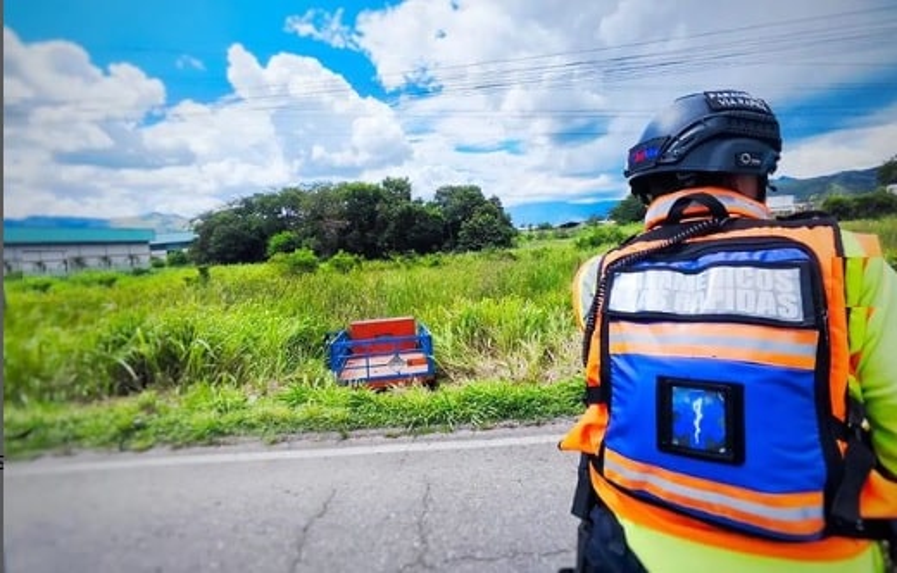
Operator: Estimate the distance that separates the reflective tape at pixel (721, 497) and the black helmet at pixel (706, 140). I need it in centimeters. Round it.
Robot: 57cm
Operator: the reflective silver stripe at pixel (720, 497) vs the black helmet, which is further away
Robot: The black helmet
Operator: Tell me the distance from the viewpoint to the reflective tape at pixel (721, 497). I need it in centimeters. Round it.
Robot: 76cm
Operator: So how far away from us is the spot at (815, 268) in this picture? I need it in centimeters. Round it.
Robot: 74cm
Operator: Estimate depth: the spot at (790, 446). I need it in centimeters. Round it.
Robot: 72cm
Operator: Estimate how far from the lens the spot at (677, 154) is. I need it in centimeters. Round it.
Robot: 96cm
